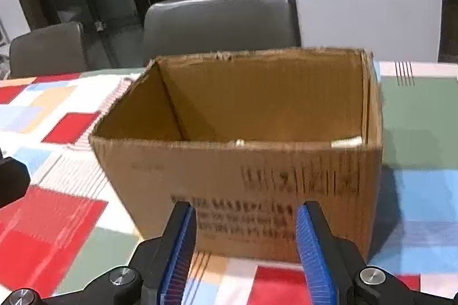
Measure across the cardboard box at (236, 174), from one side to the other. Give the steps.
Real size ≈ 20.3 cm
Edges: (236, 53), (236, 256)
Size in pixels = 256 − 53 = 203 px
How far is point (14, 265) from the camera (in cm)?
34.8
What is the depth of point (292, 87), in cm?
35.6
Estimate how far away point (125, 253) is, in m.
0.353
